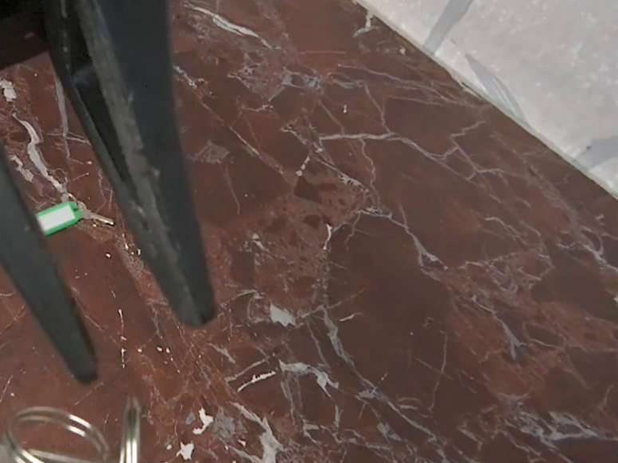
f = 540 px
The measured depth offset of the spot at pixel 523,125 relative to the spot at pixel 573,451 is 0.248m.
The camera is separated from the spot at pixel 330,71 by 0.644m.
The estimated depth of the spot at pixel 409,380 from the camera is 0.445m.
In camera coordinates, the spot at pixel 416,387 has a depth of 0.443m.
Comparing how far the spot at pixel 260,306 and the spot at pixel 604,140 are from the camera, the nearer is the spot at pixel 260,306.
